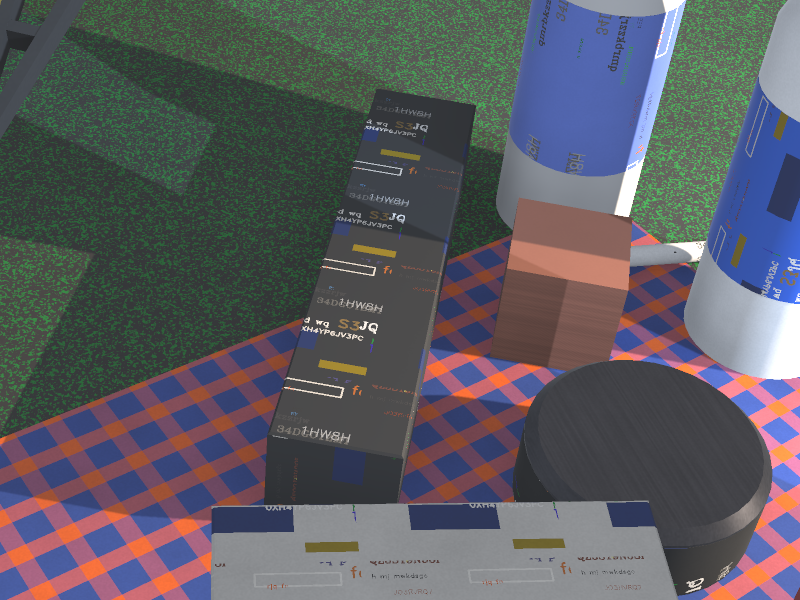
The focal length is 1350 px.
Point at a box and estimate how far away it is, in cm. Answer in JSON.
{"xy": [372, 311], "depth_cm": 48.6}
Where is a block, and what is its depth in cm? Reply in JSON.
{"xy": [562, 286], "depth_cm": 50.2}
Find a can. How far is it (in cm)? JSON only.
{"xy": [651, 458], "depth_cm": 44.9}
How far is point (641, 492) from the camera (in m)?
0.44
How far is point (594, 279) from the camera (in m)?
0.50
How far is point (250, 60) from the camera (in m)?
0.68
